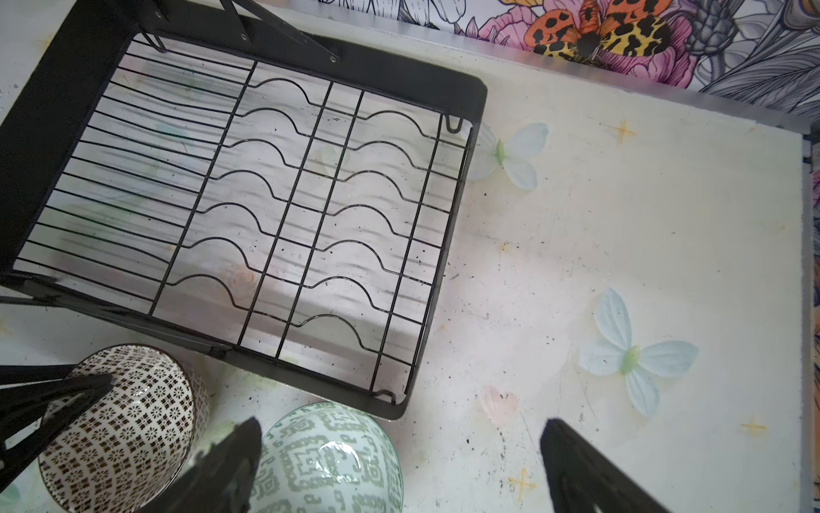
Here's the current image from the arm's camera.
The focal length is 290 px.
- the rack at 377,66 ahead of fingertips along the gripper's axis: 0.273 m
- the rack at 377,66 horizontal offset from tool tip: Left by 0.020 m
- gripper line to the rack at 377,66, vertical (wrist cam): Up by 0.129 m
